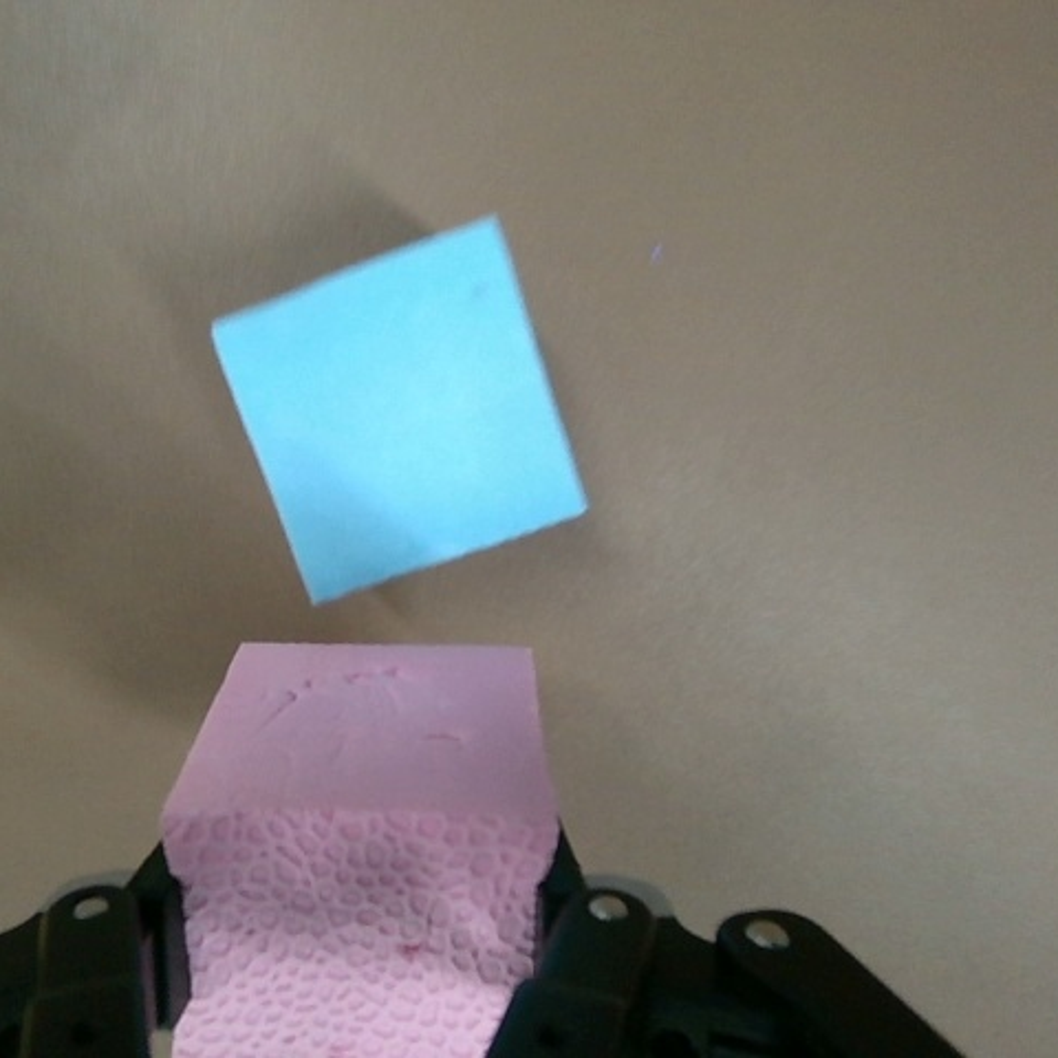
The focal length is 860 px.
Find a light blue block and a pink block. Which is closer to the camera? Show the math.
Light blue block: pixel (391, 391), depth ~ 16.8 cm
Pink block: pixel (362, 805), depth ~ 12.8 cm
Comparison: 12.8 < 16.8
Answer: pink block
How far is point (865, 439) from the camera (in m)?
0.234
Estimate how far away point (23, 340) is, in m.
0.219
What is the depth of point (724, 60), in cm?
21.2
